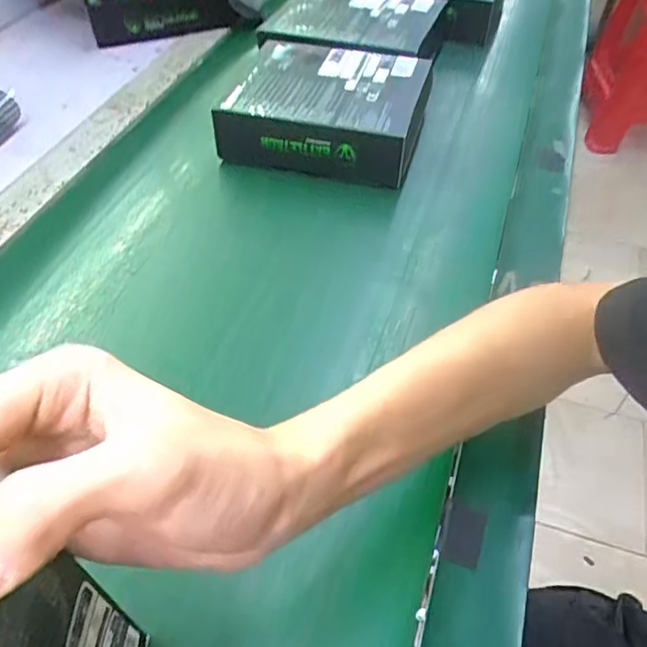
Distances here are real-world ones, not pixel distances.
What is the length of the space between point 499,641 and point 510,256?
0.42 meters

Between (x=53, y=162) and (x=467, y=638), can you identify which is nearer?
(x=467, y=638)

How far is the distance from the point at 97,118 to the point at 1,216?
0.16m

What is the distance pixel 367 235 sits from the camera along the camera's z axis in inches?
22.74

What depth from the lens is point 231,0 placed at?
719 mm

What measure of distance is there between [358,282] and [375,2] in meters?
0.31

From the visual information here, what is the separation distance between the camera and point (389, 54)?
2.008 feet

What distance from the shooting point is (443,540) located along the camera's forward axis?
327 millimetres

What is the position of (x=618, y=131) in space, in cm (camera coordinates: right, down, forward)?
(105.8, -68.6, 204.6)

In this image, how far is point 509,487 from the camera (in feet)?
1.16

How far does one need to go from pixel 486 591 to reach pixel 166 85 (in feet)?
1.99

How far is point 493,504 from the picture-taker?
1.128 feet

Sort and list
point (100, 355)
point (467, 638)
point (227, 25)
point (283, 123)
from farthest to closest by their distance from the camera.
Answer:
point (227, 25) > point (283, 123) > point (467, 638) > point (100, 355)

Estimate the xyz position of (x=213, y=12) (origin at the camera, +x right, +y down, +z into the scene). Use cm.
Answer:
(-14.1, -40.0, 73.3)

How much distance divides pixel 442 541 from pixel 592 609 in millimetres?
277

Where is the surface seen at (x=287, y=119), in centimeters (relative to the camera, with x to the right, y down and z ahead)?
(-3.2, -18.2, 50.9)

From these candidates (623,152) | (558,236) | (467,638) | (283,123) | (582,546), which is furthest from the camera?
(623,152)

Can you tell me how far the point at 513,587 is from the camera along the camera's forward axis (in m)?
0.32

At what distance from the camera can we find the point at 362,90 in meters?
0.54

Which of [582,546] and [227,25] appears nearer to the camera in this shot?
[227,25]

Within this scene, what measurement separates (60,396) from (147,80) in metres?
0.57

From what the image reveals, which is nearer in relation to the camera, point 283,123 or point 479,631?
point 479,631

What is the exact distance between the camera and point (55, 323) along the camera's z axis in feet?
1.42
